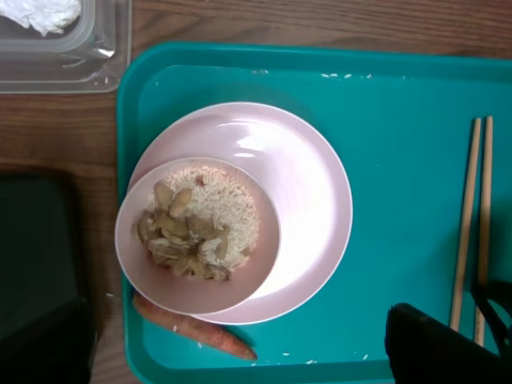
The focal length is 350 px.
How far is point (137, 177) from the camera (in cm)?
27.0
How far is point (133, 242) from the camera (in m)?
0.26
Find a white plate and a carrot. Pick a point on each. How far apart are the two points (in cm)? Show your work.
White plate: pixel (246, 134), depth ≈ 28.6 cm
Carrot: pixel (203, 332), depth ≈ 29.6 cm
Gap in the image plane ≈ 17.1 cm
Depth gap = 29.6 − 28.6 = 1.0 cm
Distance = √(gap in the image plane² + depth gap²) = √(17.1² + 1.0²) = 17.1 cm
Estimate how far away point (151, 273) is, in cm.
26.9
